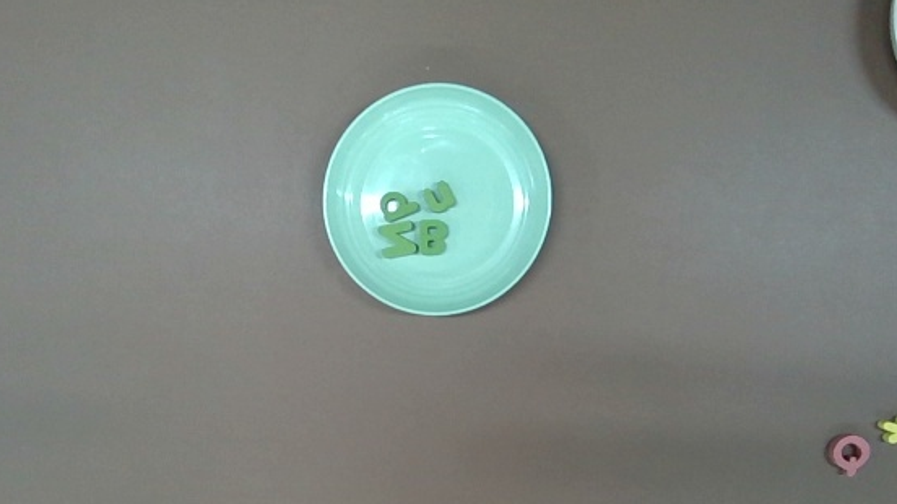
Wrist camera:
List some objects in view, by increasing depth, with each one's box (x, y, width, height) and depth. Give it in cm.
1. mint green plate: [323, 83, 228, 232]; 56.8 cm
2. green letter: [424, 180, 33, 33]; 56.8 cm
3. green letter: [380, 192, 39, 31]; 57.0 cm
4. green letter: [419, 219, 29, 36]; 57.1 cm
5. green letter: [379, 221, 40, 38]; 57.1 cm
6. pink letter: [827, 434, 44, 42]; 58.2 cm

